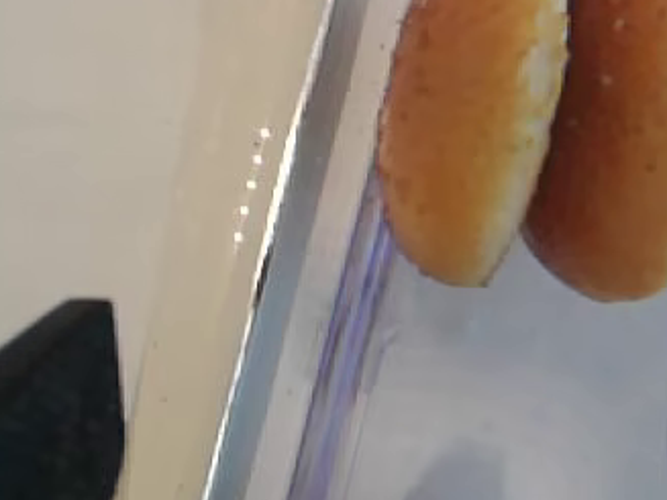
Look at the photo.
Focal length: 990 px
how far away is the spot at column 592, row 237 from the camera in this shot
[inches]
The spot at column 592, row 237 appears at a camera distance of 7.5 inches.
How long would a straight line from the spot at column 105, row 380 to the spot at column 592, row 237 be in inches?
Measured in 3D, the distance from the spot at column 105, row 380 to the spot at column 592, row 237 is 4.2 inches.
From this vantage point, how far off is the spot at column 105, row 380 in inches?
The z-distance from the camera to the spot at column 105, row 380 is 4.7 inches.
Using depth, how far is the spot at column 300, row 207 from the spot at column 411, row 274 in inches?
The Euclidean distance from the spot at column 300, row 207 to the spot at column 411, row 274 measures 1.4 inches.
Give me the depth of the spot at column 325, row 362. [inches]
In camera coordinates, the spot at column 325, row 362 has a depth of 10.9 inches.
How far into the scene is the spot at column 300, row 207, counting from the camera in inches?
The spot at column 300, row 207 has a depth from the camera of 10.8 inches.
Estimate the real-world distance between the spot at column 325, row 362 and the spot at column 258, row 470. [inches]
Between the spot at column 325, row 362 and the spot at column 258, row 470, the distance is 1.4 inches.
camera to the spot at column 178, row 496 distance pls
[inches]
In camera coordinates, the spot at column 178, row 496 has a depth of 11.1 inches.
